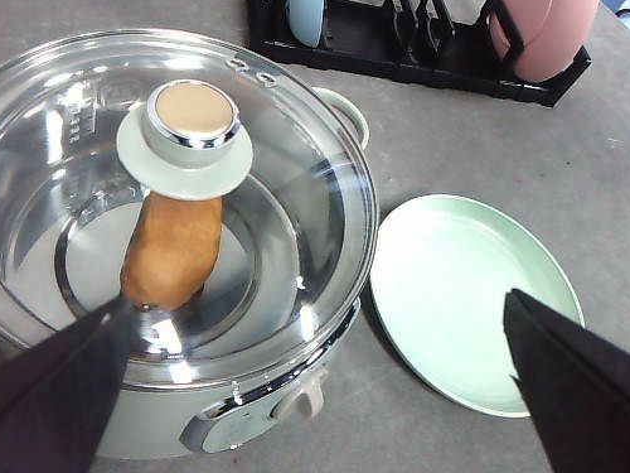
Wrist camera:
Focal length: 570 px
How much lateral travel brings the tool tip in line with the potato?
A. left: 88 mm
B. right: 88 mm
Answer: A. left: 88 mm
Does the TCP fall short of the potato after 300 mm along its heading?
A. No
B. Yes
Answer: A. No
